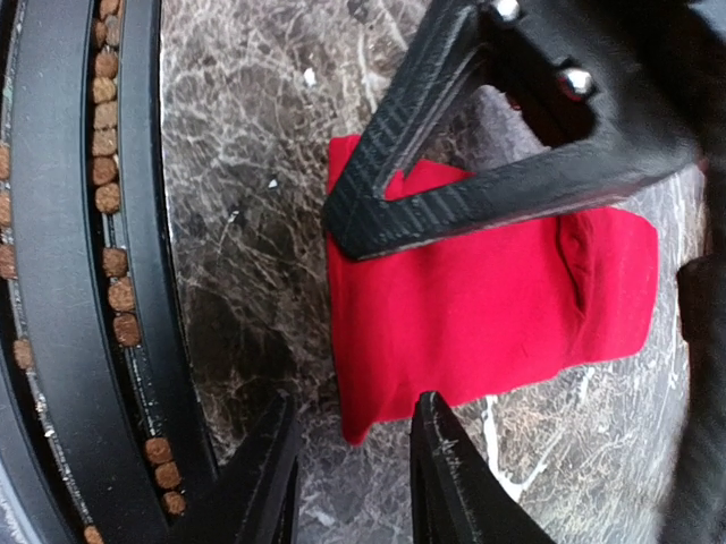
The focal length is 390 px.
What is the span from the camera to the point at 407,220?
8.3cm

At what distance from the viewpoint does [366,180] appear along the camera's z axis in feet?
0.283

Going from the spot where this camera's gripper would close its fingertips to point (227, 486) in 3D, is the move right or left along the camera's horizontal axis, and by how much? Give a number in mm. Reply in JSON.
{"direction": "left", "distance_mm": 19}

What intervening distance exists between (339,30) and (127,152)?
72mm

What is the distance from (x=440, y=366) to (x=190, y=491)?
83mm

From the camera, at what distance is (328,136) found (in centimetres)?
10.4

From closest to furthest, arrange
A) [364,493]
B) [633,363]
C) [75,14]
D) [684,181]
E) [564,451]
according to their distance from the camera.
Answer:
[75,14], [364,493], [564,451], [633,363], [684,181]

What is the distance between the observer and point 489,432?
136mm

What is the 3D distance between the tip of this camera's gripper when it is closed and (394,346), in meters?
0.030

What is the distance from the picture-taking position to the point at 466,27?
0.068m

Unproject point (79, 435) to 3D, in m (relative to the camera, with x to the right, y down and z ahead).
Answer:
(-0.068, 0.041, 0.075)

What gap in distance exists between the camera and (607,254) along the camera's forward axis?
6.52 inches

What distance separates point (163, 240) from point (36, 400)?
0.054 metres

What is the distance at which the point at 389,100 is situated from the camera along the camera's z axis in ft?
0.262

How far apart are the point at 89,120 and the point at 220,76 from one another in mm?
36

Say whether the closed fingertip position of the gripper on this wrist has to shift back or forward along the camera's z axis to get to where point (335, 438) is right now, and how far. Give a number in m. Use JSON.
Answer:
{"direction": "forward", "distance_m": 0.026}

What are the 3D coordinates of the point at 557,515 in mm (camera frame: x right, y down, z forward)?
(116, 136, 169)

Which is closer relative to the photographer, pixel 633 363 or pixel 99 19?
pixel 99 19

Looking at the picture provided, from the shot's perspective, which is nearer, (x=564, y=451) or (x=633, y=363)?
(x=564, y=451)

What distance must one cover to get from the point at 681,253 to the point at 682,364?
0.105 metres

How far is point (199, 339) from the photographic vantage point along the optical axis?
0.090 metres

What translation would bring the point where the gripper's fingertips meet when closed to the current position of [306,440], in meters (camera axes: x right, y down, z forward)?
(-0.014, 0.017, 0.022)

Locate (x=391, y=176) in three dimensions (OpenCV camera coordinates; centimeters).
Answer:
(0.9, -2.2, 8.5)

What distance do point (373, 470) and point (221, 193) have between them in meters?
0.094

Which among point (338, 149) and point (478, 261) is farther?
point (478, 261)

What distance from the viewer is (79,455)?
75mm

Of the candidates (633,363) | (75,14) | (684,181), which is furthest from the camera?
(684,181)
